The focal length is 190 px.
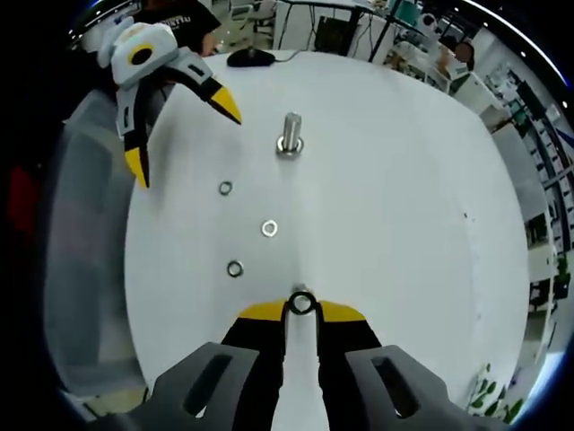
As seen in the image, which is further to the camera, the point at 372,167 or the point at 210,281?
the point at 372,167

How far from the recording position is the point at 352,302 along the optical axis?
20.0 centimetres

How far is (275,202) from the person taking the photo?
0.741ft

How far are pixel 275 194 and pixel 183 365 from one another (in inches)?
8.03

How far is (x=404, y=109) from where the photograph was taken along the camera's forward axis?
32.4 centimetres

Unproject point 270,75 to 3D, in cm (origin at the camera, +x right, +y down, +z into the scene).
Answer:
(-4.9, -29.3, 30.5)

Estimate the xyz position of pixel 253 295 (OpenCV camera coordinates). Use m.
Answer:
(-0.045, 0.083, 0.192)

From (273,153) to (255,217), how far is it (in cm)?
9.3

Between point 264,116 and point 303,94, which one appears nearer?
point 264,116

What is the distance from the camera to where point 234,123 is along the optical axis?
0.257 m

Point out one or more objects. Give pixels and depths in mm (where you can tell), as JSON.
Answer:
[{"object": "small washer", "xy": [301, 303]}, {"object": "large upright bolt", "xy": [289, 135], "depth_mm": 206}]

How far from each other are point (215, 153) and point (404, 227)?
283mm

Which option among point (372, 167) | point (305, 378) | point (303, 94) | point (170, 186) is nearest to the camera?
point (305, 378)

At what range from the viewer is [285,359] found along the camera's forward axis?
0.172 meters

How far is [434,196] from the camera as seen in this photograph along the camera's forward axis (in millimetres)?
261

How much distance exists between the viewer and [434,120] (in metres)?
0.338

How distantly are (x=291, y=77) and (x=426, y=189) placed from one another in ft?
1.090

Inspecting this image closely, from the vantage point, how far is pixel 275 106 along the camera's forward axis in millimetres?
276
